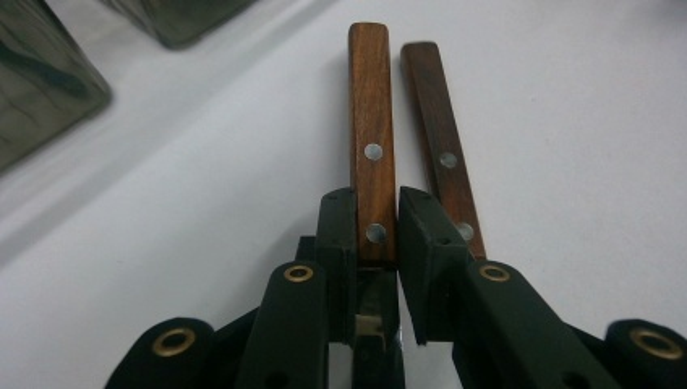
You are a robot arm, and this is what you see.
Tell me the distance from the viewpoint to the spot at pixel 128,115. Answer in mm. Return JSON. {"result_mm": 140}
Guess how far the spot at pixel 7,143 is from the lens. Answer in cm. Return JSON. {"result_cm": 12.0}
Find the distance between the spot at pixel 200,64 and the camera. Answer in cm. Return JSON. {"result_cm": 15.3}
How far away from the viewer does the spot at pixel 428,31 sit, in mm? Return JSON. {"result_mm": 165}
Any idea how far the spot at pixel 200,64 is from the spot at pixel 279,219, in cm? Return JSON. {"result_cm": 8.3}
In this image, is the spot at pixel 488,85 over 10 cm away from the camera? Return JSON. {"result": true}
